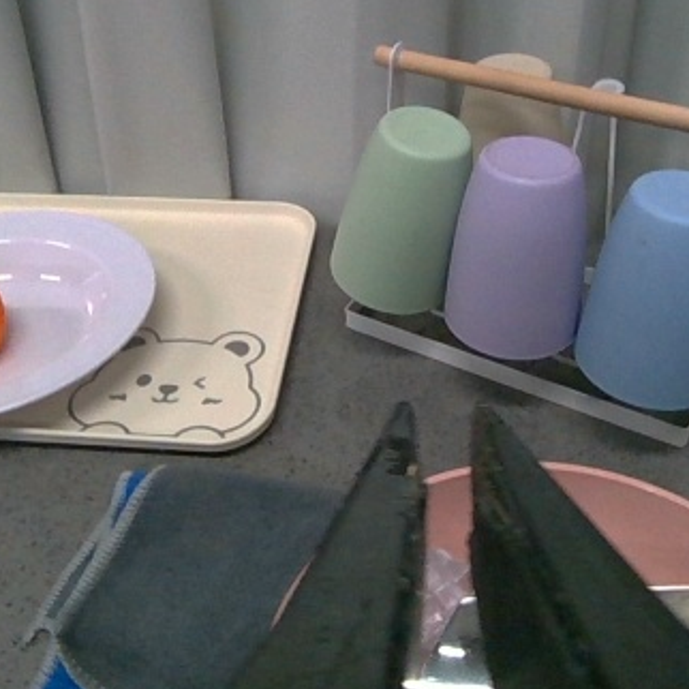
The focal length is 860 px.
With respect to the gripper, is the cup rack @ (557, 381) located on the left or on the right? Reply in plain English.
Going by the photo, right.
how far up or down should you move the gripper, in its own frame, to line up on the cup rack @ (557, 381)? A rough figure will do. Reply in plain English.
It's 27 cm down in the gripper's frame.
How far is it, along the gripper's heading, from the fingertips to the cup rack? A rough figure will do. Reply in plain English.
33 cm more.
